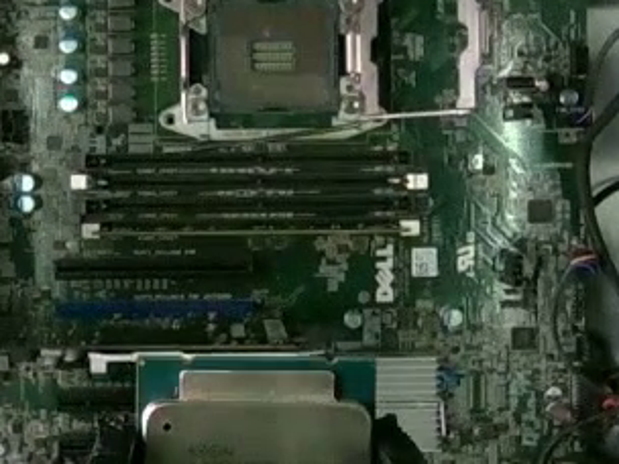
The spot at column 165, row 86 is how far from the camera?
Approx. 14.1 in.
I want to know how far the spot at column 442, row 416 is from the camera.
Approx. 14.9 in.
How far into the scene is the spot at column 147, row 267, counting from the camera?
Approx. 14.4 in.
How far are the spot at column 39, row 141 and the spot at column 253, row 314 from each other?
Approx. 4.9 in.
Tell me the distance from the viewpoint to the spot at column 402, row 180.
Approx. 14.4 in.
Depth reading at the spot at column 39, row 141?
Approx. 14.0 in.
